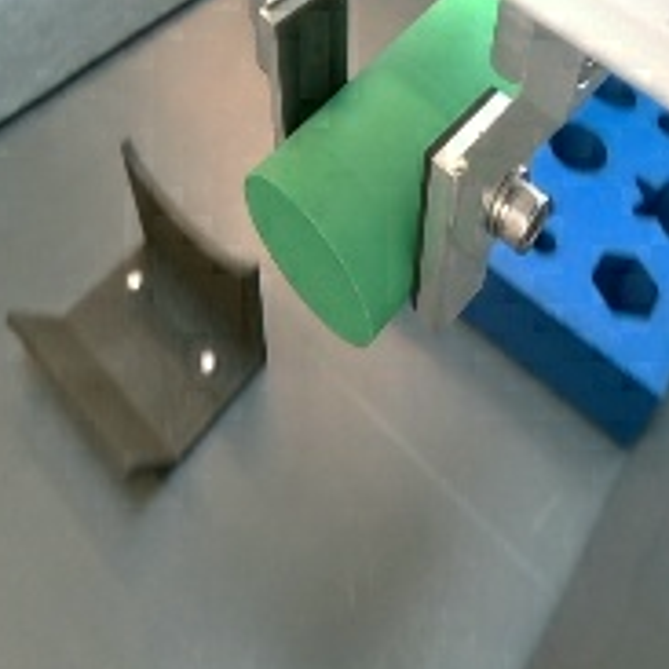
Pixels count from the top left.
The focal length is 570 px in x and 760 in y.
Operator: What distance separates the surface at (645, 612) from the camera? Roughly is fine.
Robot: About 28 cm.
Operator: Which one is less deep in the scene, the surface at (466, 137) or the surface at (159, 5)?
Robot: The surface at (466, 137).
Operator: i need the depth for the surface at (104, 667)
Roughly is fine.
Robot: About 30 cm.
Operator: Roughly how far is the surface at (407, 12) from the surface at (466, 137) in the actual scene? Roughly is fine.
Robot: About 51 cm.
